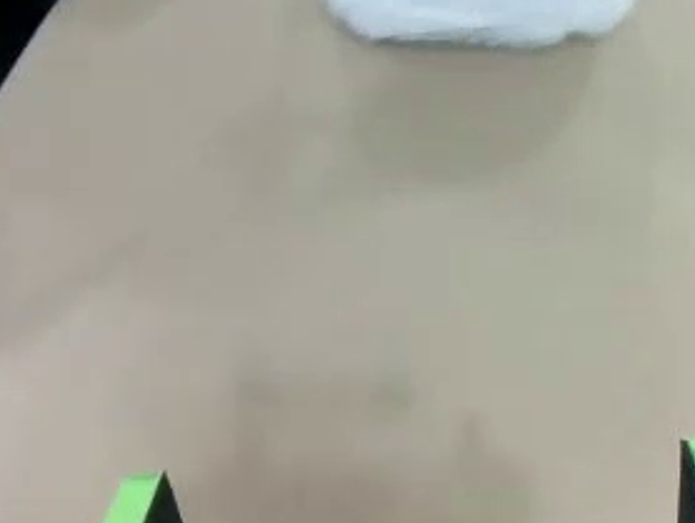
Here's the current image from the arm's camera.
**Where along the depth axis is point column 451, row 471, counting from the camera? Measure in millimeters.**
419 mm

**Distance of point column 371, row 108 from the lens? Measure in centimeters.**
46.3 cm

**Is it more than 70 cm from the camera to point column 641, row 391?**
no

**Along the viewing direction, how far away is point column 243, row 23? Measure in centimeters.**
47.9 cm

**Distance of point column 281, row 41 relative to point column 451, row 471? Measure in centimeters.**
23.9 cm

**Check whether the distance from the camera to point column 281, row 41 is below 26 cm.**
no

